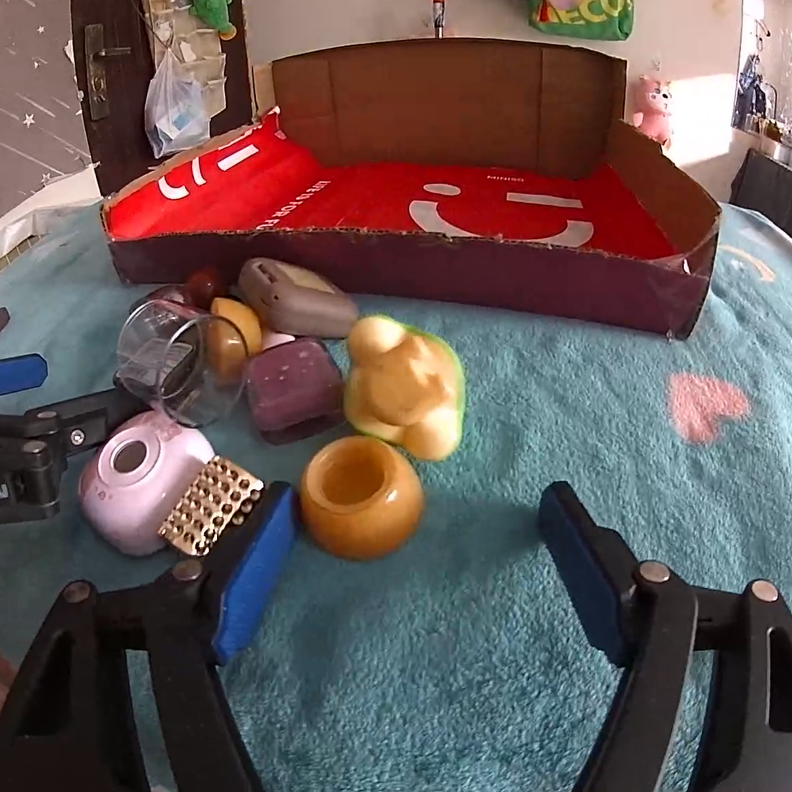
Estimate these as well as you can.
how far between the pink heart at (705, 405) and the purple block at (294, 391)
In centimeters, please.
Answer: About 16.8 centimetres apart.
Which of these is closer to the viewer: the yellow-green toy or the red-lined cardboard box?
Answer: The yellow-green toy is closest.
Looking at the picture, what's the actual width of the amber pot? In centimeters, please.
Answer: Best guess: 3.6 centimetres.
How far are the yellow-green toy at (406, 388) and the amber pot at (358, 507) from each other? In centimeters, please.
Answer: Best guess: 3.5 centimetres.
